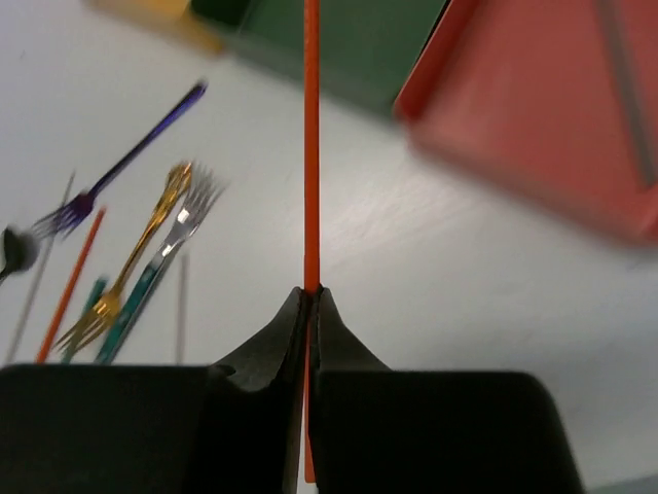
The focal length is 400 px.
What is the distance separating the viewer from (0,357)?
40.7 cm

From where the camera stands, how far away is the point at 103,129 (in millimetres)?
389

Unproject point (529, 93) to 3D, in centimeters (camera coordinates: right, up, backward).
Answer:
(14.6, 11.6, -29.0)

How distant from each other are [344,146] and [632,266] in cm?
22.2

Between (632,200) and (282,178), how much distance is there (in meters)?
0.256

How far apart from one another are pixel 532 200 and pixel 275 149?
8.08 inches

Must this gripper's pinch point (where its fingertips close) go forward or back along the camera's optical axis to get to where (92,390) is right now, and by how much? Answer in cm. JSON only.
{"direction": "back", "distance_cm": 11.7}

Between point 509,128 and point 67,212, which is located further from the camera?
point 67,212

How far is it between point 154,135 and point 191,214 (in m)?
0.087

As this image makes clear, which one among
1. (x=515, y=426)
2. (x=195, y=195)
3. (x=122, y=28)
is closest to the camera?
(x=515, y=426)

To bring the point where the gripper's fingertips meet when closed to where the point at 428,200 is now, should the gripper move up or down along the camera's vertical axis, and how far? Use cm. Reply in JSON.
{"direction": "up", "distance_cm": 5.7}

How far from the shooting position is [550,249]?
282mm

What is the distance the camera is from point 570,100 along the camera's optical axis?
11.13 inches

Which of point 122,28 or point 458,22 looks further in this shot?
point 122,28

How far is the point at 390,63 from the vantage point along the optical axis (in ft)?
1.046

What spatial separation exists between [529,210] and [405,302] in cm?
11.1

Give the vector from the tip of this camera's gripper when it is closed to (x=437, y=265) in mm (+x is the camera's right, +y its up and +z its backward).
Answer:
(87, 8, -153)

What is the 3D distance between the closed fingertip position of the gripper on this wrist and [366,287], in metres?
0.170

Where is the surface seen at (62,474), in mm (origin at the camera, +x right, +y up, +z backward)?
(-19, -16, -29)

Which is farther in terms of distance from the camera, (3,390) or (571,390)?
(571,390)

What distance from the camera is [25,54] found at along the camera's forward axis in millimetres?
419

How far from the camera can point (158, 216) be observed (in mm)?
367

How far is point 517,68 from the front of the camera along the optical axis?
0.293m

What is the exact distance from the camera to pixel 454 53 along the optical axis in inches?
11.98

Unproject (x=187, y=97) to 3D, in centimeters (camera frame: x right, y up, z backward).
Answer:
(-13.0, 14.3, -36.7)

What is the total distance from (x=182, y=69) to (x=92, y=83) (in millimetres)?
103

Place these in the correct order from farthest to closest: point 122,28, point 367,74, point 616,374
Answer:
point 122,28 → point 367,74 → point 616,374
